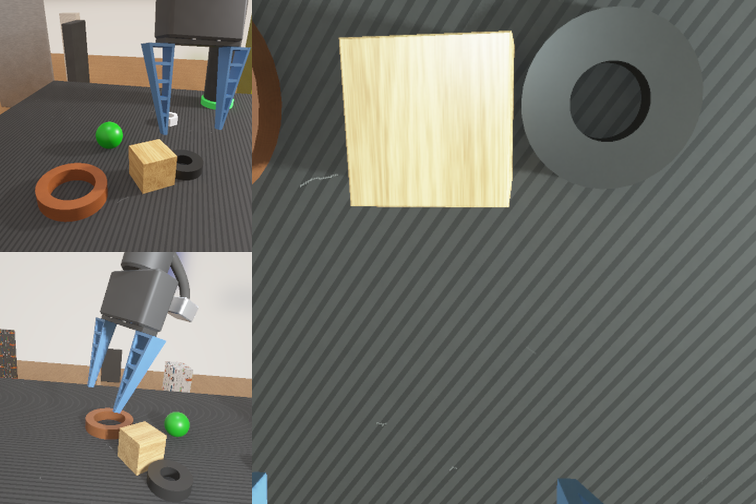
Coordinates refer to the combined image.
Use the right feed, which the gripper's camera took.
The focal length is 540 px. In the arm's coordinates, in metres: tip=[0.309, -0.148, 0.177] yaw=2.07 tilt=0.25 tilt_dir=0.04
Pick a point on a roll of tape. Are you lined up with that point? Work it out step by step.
Roll of tape: pixel (655, 78)
Going straight down, the gripper lands at: (465, 300)
Offset right in the picture ≈ 0.078 m
Offset up in the picture ≈ 0.107 m
Picture right, in the arm's axes = (cos(yaw), sin(yaw)) = (cos(2.07), sin(2.07)) = (-0.479, 0.878)
Picture up, in the arm's axes = (-sin(yaw), cos(yaw)) = (-0.878, -0.479)
Move = offset right × picture right + offset up × picture up = 0.078 × (-0.479, 0.878) + 0.107 × (-0.878, -0.479) = (-0.131, 0.017) m
Target = tip + move = (0.309, -0.148) + (-0.131, 0.017) = (0.178, -0.131) m
Distance to move = √((-0.131)² + 0.017²) = 0.132 m
Lined up (within 0.02 m)? 0.132 ≥ 0.02, so no
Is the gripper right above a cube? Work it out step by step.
Cube: pixel (429, 119)
Going straight down, the gripper lands at: (465, 300)
Offset right in the picture ≈ -0.008 m
Offset up in the picture ≈ 0.092 m
Picture right, in the arm's axes = (cos(yaw), sin(yaw)) = (cos(2.07), sin(2.07)) = (-0.479, 0.878)
Picture up, in the arm's axes = (-sin(yaw), cos(yaw)) = (-0.878, -0.479)
Move = offset right × picture right + offset up × picture up = -0.008 × (-0.479, 0.878) + 0.092 × (-0.878, -0.479) = (-0.077, -0.051) m
Target = tip + move = (0.309, -0.148) + (-0.077, -0.051) = (0.232, -0.199) m
Distance to move = √((-0.077)² + (-0.051)²) = 0.092 m
Lined up (within 0.02 m)? 0.092 ≥ 0.02, so no
